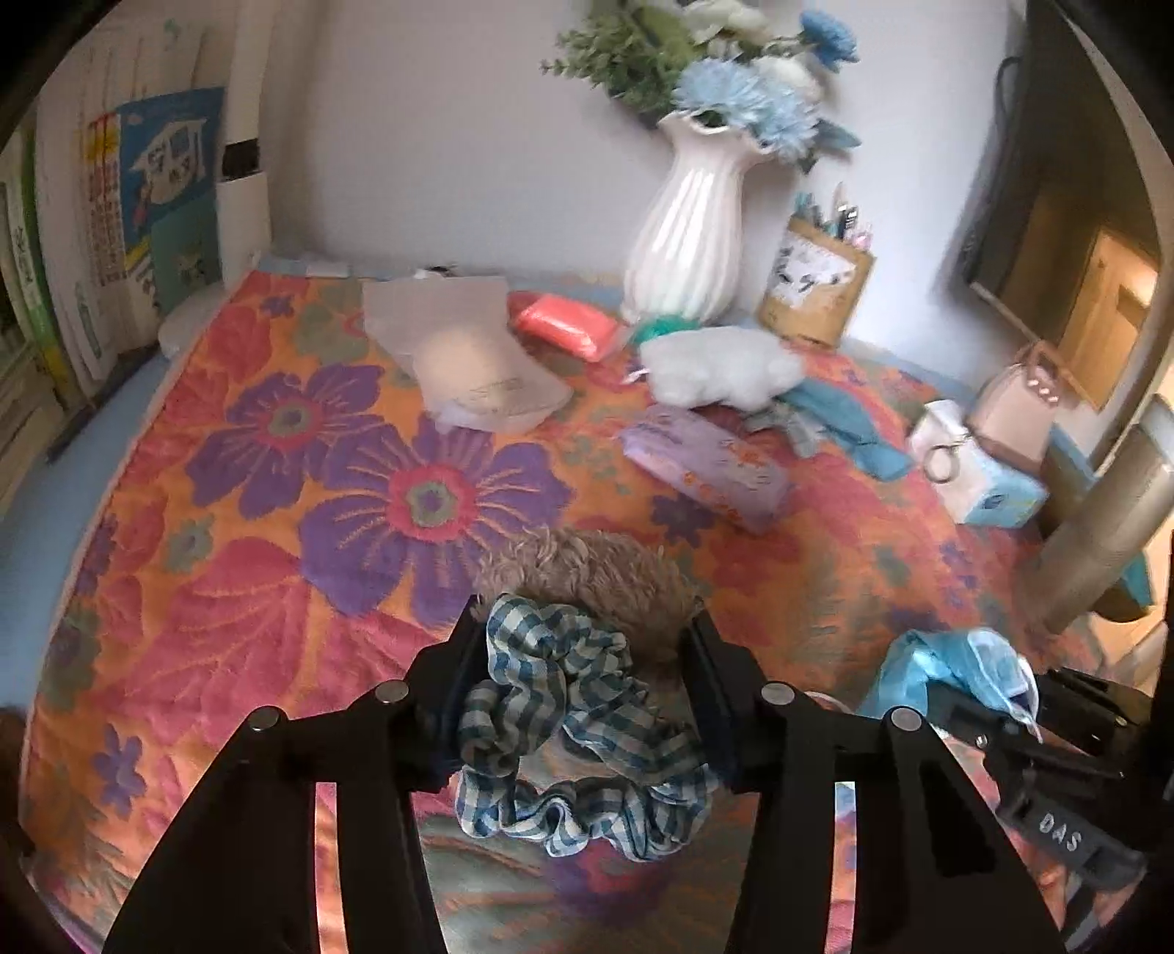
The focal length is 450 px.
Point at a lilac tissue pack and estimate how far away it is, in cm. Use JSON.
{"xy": [705, 467], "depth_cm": 20.2}
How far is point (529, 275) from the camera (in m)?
0.369
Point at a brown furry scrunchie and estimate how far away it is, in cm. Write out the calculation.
Pixel: (588, 569)
Edge pixels: (506, 541), (684, 629)
Apparent span = sqrt((684 - 506)^2 + (629 - 541)^2) = 199 px
True span ≈ 4.8 cm
Distance from the camera = focal length * true span / apparent span = 450 * 4.8 / 199 = 10.9 cm
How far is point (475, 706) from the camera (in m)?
0.079
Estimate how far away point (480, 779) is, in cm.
7.8
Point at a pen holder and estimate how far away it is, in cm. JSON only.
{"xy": [815, 290], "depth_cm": 35.5}
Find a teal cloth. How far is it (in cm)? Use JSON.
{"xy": [852, 426], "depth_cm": 27.1}
